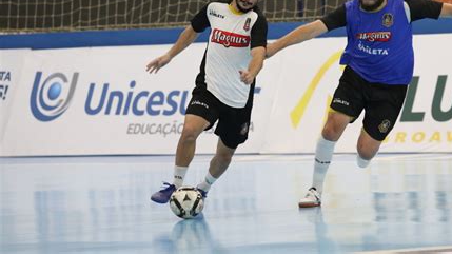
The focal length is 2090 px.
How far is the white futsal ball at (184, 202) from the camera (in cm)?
1643.7
